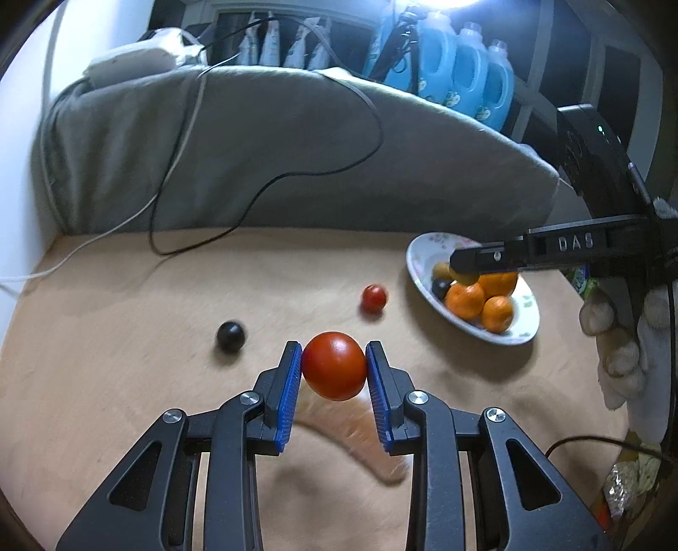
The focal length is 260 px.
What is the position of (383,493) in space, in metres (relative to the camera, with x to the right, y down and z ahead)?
(0.030, 0.129, 0.117)

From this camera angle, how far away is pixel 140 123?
175mm

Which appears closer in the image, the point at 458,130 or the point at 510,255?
the point at 510,255

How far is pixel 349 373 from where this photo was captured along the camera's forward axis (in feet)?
0.349

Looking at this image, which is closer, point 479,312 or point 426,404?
point 426,404

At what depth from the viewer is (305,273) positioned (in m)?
0.258

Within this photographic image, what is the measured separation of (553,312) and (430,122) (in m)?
0.318

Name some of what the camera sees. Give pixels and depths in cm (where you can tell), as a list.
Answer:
- round red tomato (334, 365): 10.6 cm
- white cable (127, 221)

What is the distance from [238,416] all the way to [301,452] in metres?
0.094

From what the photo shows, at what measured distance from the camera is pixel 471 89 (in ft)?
1.355

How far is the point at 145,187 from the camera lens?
22.8cm

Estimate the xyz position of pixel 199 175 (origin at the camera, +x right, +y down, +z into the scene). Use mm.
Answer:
(-147, -116, 243)

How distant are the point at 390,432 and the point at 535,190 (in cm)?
48.3

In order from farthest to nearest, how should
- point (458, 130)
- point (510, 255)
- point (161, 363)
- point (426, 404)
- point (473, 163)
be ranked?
point (473, 163), point (458, 130), point (161, 363), point (510, 255), point (426, 404)

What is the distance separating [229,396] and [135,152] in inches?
10.38

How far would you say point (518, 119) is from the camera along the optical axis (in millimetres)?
944

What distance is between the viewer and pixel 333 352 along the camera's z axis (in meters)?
0.108

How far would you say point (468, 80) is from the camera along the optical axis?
409 millimetres
